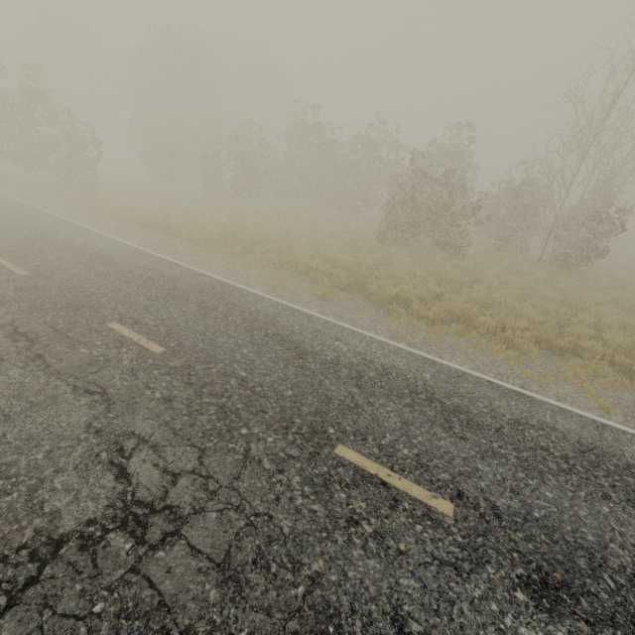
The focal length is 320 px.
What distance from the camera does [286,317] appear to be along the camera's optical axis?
761cm

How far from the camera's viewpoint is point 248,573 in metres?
2.85

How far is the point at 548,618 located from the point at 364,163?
24855 millimetres

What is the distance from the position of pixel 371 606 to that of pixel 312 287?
8311 mm

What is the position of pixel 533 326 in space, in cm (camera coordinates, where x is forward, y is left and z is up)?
(960, -653, -29)

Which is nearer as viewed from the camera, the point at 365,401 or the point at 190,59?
the point at 365,401

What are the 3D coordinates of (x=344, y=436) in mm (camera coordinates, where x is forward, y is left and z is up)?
(4422, -380, -1651)

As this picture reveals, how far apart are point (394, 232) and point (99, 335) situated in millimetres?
14589

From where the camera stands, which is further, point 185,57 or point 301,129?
point 185,57

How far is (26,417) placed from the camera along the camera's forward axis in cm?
403

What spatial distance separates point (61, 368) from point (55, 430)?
134cm

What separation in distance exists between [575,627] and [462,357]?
16.9 ft

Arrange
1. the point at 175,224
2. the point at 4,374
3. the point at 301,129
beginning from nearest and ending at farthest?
the point at 4,374 → the point at 175,224 → the point at 301,129

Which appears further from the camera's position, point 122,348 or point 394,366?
point 394,366

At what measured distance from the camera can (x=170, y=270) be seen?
9.36 metres

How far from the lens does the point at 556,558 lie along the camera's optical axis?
332 cm

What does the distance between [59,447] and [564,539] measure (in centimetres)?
583

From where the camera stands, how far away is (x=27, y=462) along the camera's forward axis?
11.5 feet

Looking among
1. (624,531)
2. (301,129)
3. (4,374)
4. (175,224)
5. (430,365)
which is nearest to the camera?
(624,531)

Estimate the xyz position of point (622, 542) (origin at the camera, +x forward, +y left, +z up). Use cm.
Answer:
(359, -345, -254)

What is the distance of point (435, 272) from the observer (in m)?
12.8

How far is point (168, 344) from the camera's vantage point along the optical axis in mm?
5809
